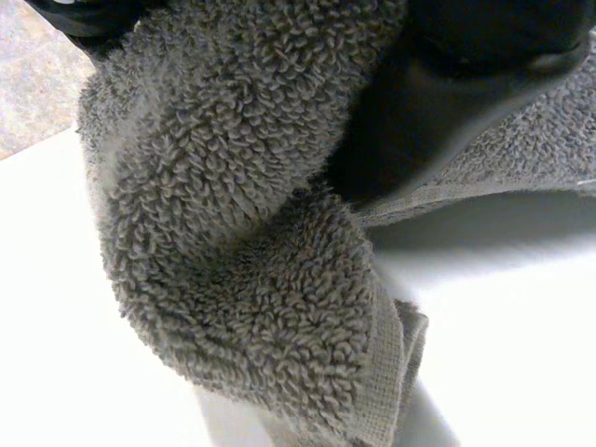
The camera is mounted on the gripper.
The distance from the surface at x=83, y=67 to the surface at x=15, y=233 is thirty-six centimetres.
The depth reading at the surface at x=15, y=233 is thirty-eight centimetres.
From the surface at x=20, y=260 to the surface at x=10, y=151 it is thirty-nine centimetres.
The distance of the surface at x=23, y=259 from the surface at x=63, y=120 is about thirty-eight centimetres.
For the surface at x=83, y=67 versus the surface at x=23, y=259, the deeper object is the surface at x=83, y=67.
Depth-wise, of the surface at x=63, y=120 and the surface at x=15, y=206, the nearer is the surface at x=15, y=206.
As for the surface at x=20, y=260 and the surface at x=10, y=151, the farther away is the surface at x=10, y=151.
